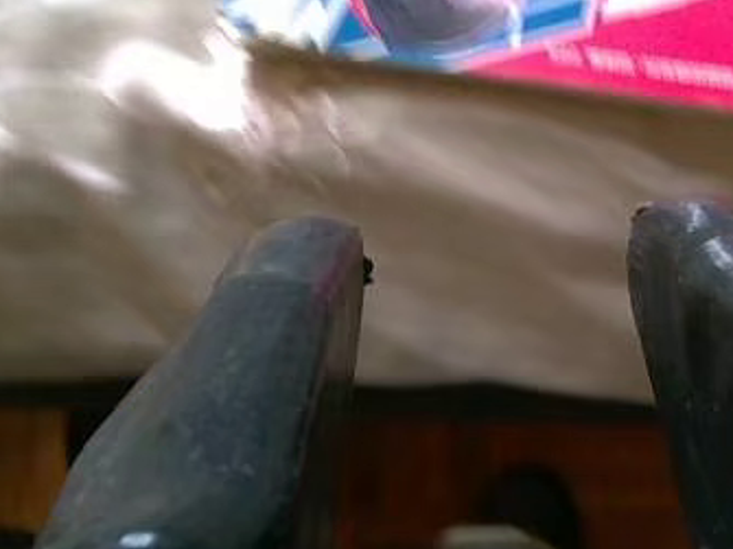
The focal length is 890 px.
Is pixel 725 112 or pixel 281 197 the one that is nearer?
pixel 725 112

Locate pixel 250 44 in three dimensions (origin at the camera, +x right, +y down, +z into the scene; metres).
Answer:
(-0.034, -0.068, 0.261)

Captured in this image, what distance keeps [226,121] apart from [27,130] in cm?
6.1

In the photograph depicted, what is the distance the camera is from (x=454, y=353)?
0.940 ft

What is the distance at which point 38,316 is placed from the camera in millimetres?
305

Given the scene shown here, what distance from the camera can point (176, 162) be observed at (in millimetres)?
271

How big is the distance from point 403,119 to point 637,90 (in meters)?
0.07

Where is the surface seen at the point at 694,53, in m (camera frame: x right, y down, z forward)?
(0.090, -0.061, 0.229)

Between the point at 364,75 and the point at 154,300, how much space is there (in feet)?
0.34

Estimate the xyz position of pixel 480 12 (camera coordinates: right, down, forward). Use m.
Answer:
(0.032, -0.075, 0.244)

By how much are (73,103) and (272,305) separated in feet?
0.72

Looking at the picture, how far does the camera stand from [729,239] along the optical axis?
7.9cm

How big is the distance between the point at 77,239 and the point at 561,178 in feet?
0.50

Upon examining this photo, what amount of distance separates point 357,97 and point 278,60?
0.085ft

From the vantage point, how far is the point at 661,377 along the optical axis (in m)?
0.09

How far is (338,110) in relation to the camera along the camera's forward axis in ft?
0.85

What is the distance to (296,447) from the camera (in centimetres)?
6.3

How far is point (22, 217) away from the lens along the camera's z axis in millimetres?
285

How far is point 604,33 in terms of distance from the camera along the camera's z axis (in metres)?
0.23
